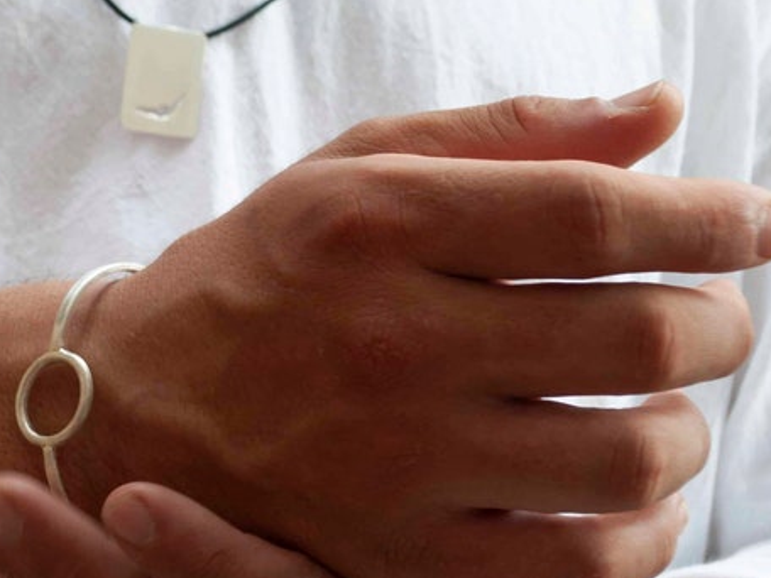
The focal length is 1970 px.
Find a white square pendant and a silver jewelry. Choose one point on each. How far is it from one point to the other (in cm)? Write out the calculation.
White square pendant: pixel (163, 81), depth ~ 57.8 cm
Silver jewelry: pixel (76, 369), depth ~ 45.4 cm
Difference in the image plane ~ 8.7 cm
Depth difference = 57.8 - 45.4 = 12.4 cm
Straight-line distance = sqrt(difference in the image plane**2 + depth difference**2) = sqrt(8.7**2 + 12.4**2) = 15.1 cm
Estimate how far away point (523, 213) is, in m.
0.41
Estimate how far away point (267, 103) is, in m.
0.59
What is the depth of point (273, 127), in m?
0.59
